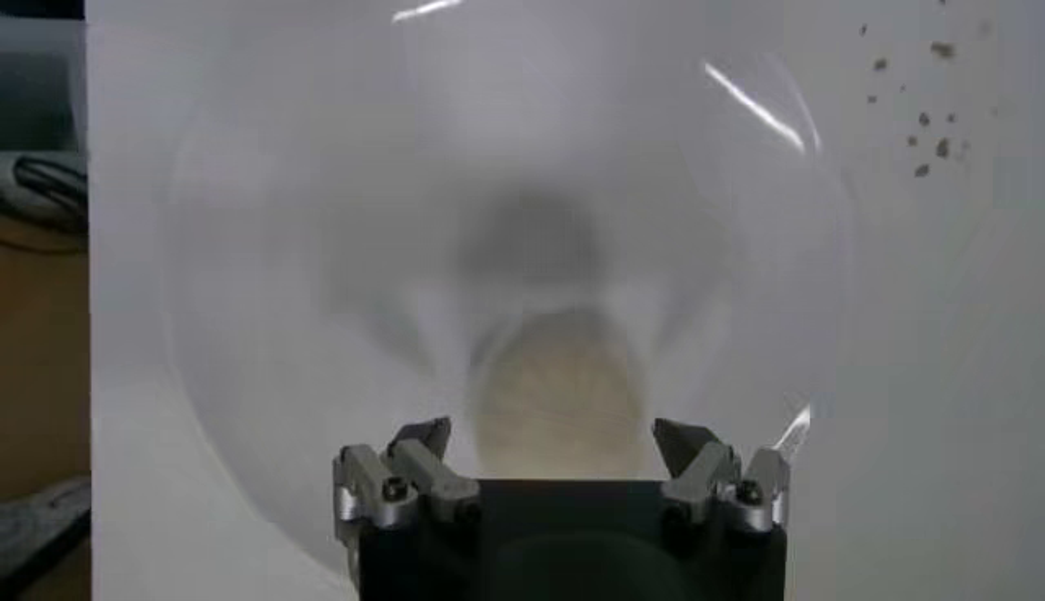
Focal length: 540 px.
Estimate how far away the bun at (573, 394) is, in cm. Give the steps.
Physical size ≈ 8.9 cm
Edges: (469, 394), (642, 394)
Size in the image = 642 - 469 = 173 px
Depth = focal length · physical size / size in the image = 540 · 8.9 / 173 = 27.8 cm
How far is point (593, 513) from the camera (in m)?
0.15
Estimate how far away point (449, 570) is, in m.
0.13
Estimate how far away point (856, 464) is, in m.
0.30
